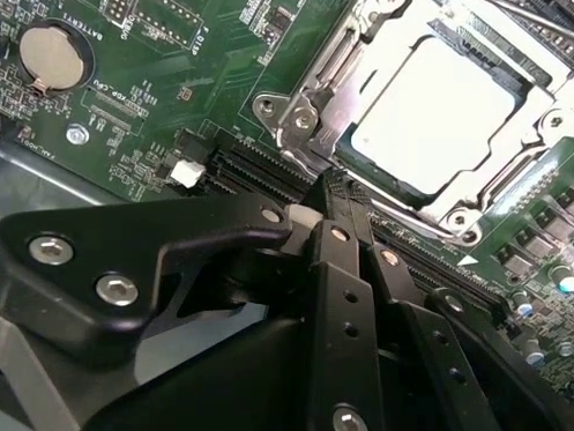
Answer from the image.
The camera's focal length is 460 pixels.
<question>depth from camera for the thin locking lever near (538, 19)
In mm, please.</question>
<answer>Roughly 136 millimeters.</answer>
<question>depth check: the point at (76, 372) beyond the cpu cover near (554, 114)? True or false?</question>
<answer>False</answer>
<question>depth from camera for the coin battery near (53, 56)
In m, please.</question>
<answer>Around 0.148 meters.</answer>
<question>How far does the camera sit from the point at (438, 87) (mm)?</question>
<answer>The camera is 142 millimeters from the point at (438, 87).</answer>
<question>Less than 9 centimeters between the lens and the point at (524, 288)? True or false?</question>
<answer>False</answer>
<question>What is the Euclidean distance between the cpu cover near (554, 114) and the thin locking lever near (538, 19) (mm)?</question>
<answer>I get 30 millimeters.</answer>
